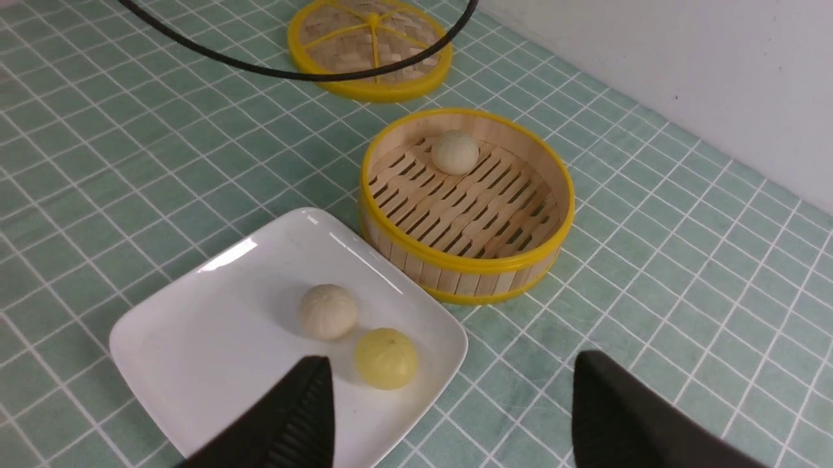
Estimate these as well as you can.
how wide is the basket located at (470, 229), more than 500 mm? no
